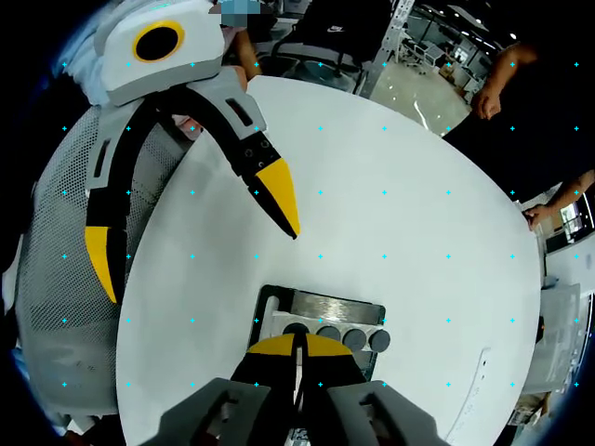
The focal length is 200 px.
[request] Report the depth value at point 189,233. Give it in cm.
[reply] 20.0 cm
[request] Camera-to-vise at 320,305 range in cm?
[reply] 15.3 cm
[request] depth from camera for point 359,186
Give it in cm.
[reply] 24.8 cm
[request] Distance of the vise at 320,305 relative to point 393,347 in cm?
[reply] 12.8 cm
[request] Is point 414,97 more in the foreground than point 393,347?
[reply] no
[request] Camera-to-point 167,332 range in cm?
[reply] 16.3 cm
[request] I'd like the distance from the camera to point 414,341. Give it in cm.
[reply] 19.3 cm
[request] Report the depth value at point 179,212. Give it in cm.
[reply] 20.6 cm
